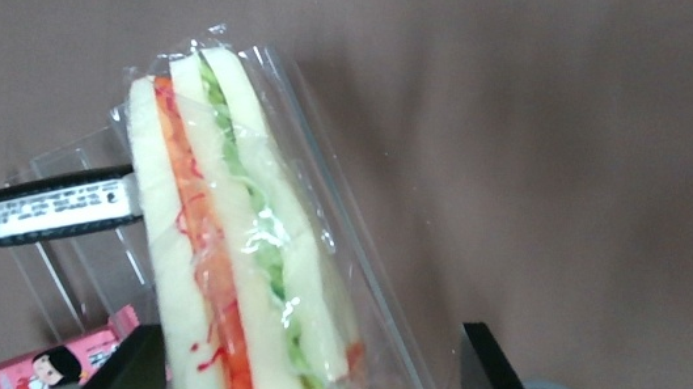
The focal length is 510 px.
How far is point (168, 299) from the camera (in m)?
0.15
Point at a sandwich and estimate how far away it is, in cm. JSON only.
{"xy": [262, 345], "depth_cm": 13.5}
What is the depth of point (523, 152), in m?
0.38
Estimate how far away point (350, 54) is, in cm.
36.7
